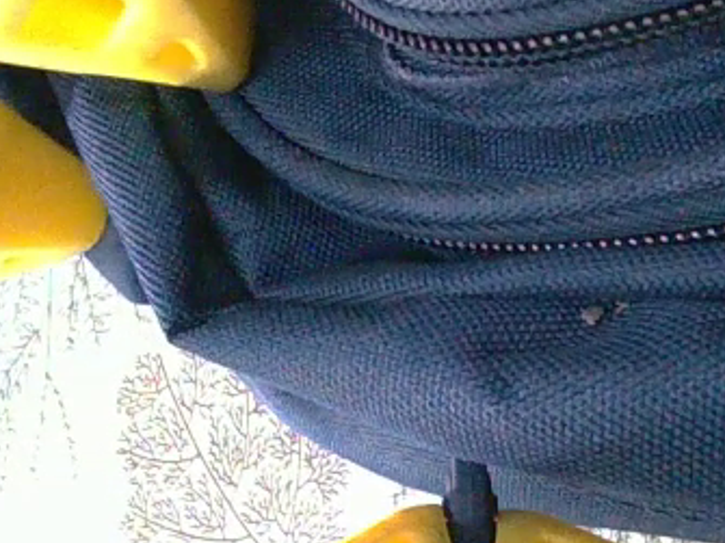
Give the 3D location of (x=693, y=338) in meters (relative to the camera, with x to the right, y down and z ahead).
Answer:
(0.034, 0.007, 0.085)

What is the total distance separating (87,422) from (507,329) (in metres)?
0.15

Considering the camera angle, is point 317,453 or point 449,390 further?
point 317,453

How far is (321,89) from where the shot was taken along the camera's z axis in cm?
10.5

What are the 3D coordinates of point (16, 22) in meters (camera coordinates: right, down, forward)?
(-0.035, -0.025, 0.088)

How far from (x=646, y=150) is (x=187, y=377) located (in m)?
0.15

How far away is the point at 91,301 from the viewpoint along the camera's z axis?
231mm

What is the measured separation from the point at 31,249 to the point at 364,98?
7.6 centimetres

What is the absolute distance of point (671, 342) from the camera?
8.6 centimetres

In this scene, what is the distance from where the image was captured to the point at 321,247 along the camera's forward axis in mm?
115

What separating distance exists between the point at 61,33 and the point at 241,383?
12.0 centimetres

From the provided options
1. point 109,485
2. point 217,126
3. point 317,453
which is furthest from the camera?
point 109,485

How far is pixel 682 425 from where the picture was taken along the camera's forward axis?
83 mm

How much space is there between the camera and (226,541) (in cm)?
18.7

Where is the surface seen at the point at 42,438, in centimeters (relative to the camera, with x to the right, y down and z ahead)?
(-7.9, 4.1, 22.3)

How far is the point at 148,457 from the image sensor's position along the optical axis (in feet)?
0.67

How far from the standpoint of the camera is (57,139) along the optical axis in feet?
0.53

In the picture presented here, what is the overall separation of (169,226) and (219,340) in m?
0.02

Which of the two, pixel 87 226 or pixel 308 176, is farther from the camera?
pixel 87 226

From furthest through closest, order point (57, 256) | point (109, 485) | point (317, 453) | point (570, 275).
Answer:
point (109, 485)
point (317, 453)
point (57, 256)
point (570, 275)

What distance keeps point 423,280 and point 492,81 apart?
25 mm

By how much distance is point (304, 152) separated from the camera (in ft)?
0.35

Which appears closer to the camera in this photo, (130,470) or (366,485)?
(366,485)
